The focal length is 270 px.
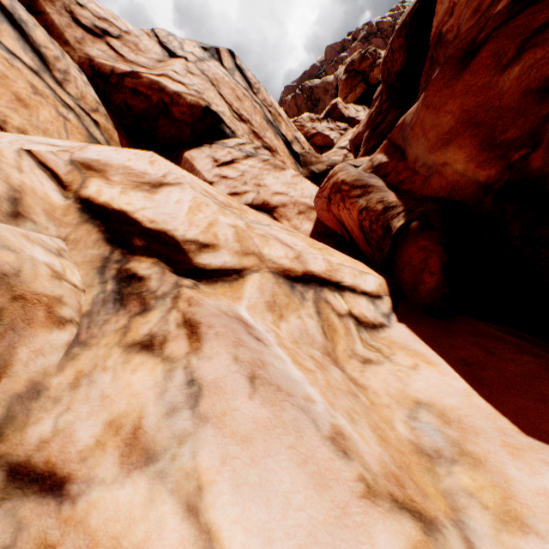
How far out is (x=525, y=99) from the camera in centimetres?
462

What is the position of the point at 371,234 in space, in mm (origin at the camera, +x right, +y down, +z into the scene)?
(2637, -1090, 7500)

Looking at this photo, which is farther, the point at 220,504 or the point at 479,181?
the point at 479,181

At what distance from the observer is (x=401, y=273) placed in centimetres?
590

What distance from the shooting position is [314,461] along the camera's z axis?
210 cm

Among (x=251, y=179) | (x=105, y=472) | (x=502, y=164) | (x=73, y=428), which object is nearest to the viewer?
(x=105, y=472)

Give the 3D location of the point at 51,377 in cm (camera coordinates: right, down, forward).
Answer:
(-245, 112, 301)

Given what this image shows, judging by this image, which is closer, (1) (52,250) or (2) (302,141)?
(1) (52,250)

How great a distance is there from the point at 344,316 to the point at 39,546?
425 cm

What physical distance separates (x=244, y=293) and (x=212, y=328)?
4.55ft

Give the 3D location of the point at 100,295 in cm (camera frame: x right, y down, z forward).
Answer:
(-256, 31, 404)

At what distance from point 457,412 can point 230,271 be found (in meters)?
3.72

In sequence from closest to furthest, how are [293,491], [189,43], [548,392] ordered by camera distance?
[293,491] < [548,392] < [189,43]

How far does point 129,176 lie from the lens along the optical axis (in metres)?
6.59

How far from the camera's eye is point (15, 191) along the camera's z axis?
4.54 m

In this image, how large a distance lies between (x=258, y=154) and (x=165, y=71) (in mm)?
6323

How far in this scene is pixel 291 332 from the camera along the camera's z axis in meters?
4.31

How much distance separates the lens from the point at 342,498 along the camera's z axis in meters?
1.90

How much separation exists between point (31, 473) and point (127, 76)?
15.9 m

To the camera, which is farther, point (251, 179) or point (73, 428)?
point (251, 179)

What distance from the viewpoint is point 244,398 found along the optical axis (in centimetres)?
257

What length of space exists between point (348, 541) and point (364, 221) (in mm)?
6869

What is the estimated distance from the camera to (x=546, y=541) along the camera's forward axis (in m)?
1.85
